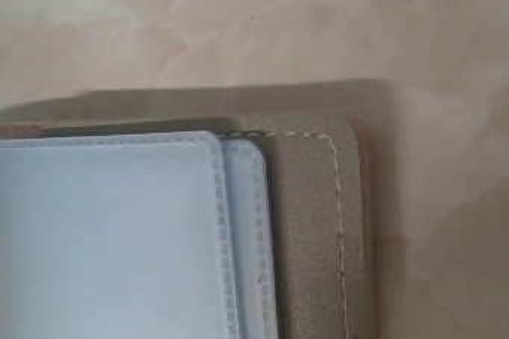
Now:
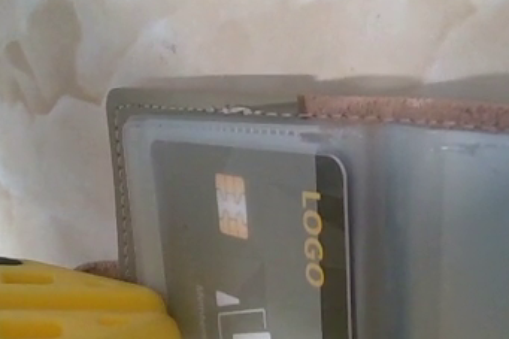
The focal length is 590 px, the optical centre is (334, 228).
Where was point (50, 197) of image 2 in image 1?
out of view
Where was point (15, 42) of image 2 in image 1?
out of view
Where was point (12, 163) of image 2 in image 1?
out of view
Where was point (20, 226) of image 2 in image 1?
out of view
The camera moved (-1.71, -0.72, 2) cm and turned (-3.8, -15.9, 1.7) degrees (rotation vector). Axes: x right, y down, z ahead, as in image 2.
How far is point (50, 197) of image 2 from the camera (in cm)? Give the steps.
Same point in image 1: out of view, so can't triangulate
Estimated depth ≈ 16.3 cm
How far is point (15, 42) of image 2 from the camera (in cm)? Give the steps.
Same point in image 1: out of view, so can't triangulate
Estimated depth ≈ 15.6 cm
